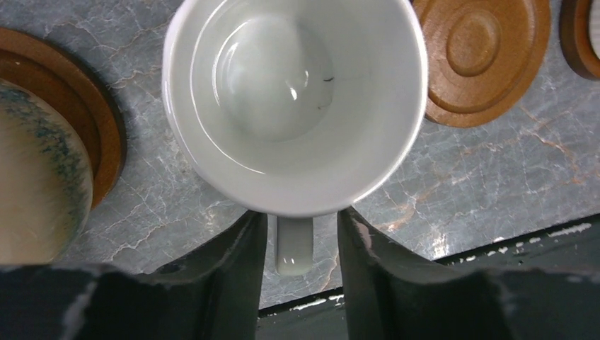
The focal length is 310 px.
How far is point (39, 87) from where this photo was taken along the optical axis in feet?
0.505

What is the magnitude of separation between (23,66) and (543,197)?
37.6 centimetres

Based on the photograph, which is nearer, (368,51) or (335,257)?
(368,51)

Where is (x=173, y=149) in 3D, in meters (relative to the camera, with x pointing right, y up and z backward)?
(-0.081, 0.014, -0.189)

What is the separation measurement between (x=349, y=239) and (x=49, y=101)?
167 mm

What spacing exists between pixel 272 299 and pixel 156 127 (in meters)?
0.153

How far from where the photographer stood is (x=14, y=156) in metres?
0.105

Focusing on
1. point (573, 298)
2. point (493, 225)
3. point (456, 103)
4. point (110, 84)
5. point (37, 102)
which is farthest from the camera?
point (493, 225)

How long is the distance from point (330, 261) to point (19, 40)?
22.8 centimetres

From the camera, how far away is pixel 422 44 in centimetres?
10.5

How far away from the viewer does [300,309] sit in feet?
0.813

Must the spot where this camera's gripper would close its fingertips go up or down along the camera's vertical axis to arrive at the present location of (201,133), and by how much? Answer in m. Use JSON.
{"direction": "up", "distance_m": 0.031}

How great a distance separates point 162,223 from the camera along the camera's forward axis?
20.2cm

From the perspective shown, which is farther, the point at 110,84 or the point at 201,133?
the point at 110,84

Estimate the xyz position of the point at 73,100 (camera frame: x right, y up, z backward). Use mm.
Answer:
(-122, 37, -160)

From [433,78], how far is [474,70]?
0.106 ft

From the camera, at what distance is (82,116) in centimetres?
16.2

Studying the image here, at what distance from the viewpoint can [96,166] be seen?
6.71 inches

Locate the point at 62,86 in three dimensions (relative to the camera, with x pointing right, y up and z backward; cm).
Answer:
(-12.5, 4.4, -15.7)

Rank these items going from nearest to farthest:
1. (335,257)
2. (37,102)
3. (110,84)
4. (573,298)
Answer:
(573,298) < (37,102) < (110,84) < (335,257)

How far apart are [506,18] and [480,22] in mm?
18

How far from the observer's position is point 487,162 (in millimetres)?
242

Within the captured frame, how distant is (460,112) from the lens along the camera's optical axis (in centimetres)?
21.2

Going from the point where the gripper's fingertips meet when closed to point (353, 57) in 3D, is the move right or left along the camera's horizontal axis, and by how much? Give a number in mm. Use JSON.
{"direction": "right", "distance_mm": 22}

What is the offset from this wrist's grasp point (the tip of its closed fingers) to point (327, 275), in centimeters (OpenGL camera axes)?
(2.0, -6.5, -9.4)

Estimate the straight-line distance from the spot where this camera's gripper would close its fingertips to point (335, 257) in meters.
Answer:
0.106

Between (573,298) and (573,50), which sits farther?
(573,50)
